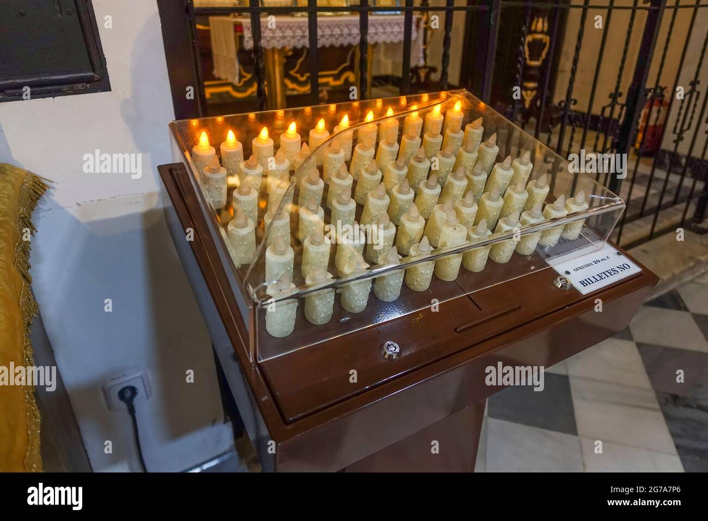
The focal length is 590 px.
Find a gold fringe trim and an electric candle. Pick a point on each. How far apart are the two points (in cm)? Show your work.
Gold fringe trim: at (30, 306), depth ~ 84.0 cm
Electric candle: at (450, 241), depth ~ 86.4 cm
Gap across the image ~ 60.7 cm
Depth gap = 86.4 - 84.0 = 2.4 cm
Distance = sqrt(gap across the image**2 + depth gap**2) = sqrt(60.7**2 + 2.4**2) = 60.7 cm
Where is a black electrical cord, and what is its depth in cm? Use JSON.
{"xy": [129, 403], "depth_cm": 137.7}
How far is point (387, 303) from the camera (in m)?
0.855
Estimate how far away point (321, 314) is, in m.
0.806
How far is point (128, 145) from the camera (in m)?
1.110
